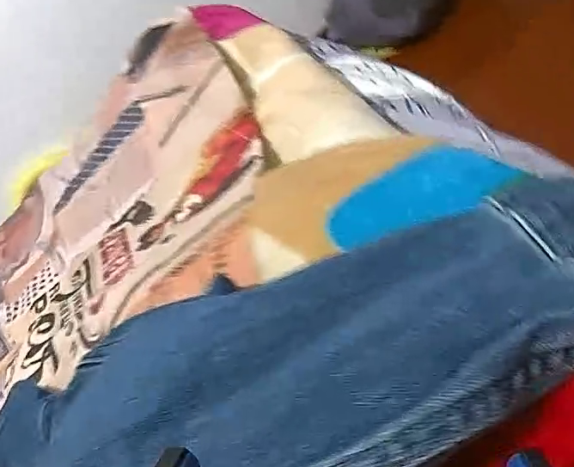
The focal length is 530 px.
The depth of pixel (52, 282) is 67.1 cm.
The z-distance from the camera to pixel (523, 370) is 13.1 cm.
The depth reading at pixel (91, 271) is 54.9 cm.
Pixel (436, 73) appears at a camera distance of 115.2 cm.
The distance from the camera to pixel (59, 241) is 69.6 cm.
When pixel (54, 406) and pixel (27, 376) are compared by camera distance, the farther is pixel (27, 376).
